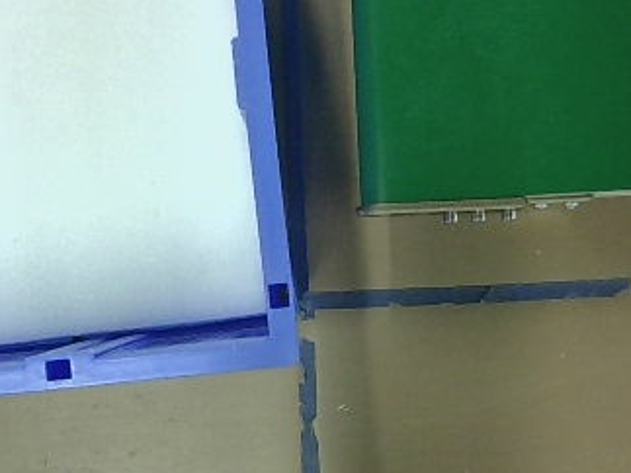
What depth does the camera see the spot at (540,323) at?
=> Roughly 0.512 meters.
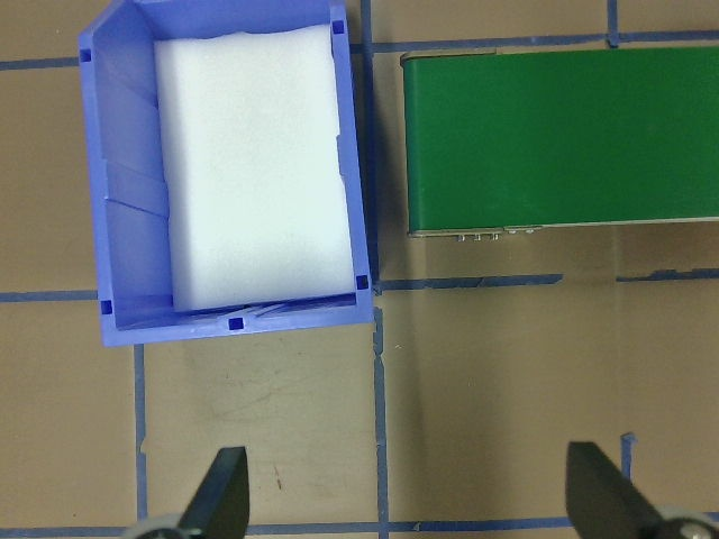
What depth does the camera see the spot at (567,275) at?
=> Roughly 0.510 meters.
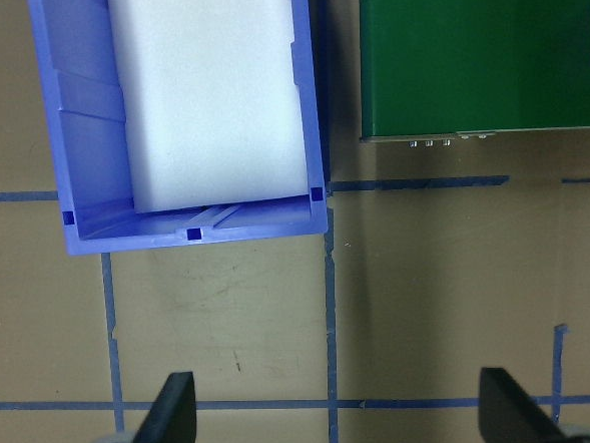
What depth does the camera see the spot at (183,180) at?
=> Roughly 0.448 meters.
